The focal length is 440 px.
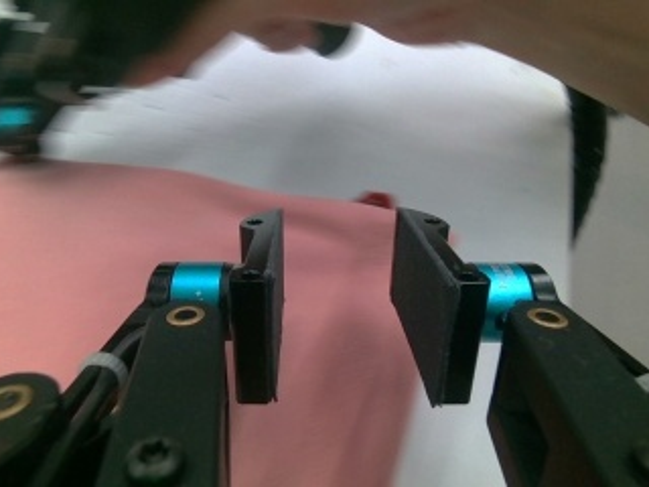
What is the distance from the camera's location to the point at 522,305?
0.076 meters

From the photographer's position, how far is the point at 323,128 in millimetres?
219

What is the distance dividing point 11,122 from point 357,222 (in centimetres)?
14.3

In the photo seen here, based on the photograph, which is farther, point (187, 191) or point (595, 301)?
point (595, 301)

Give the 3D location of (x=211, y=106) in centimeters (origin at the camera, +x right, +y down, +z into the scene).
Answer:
(-5.8, -7.1, 22.4)

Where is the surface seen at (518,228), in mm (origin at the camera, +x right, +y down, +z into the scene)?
(80, -6, 188)

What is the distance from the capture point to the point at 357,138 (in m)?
0.216

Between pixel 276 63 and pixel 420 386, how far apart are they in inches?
7.69

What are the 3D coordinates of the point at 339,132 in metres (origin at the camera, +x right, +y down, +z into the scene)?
(0.007, -0.054, 0.218)

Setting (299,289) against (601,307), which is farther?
(601,307)

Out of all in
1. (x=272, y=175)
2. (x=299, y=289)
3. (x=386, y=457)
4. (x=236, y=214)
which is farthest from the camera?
(x=272, y=175)

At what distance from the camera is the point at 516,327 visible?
72mm

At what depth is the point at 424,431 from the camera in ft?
0.434

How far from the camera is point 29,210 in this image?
0.544ft

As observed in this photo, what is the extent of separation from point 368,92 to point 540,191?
0.335 ft

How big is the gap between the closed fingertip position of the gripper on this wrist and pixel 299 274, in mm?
46

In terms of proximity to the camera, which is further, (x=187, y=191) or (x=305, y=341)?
(x=187, y=191)

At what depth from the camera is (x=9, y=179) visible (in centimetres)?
17.4

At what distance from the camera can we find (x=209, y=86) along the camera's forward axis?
0.235 meters

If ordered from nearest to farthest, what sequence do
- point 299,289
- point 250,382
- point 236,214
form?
point 250,382
point 299,289
point 236,214

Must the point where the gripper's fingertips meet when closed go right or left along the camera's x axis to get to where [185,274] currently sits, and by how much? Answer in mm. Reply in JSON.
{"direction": "left", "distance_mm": 30}

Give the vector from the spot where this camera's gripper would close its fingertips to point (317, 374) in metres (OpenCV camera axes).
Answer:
(-0.006, 0.034, 0.024)

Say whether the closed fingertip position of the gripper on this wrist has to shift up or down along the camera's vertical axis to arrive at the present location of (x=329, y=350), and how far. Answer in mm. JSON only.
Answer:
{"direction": "down", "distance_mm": 27}

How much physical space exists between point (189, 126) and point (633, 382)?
200 mm

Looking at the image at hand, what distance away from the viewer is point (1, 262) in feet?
0.494

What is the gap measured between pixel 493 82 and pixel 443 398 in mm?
224

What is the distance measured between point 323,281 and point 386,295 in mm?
23
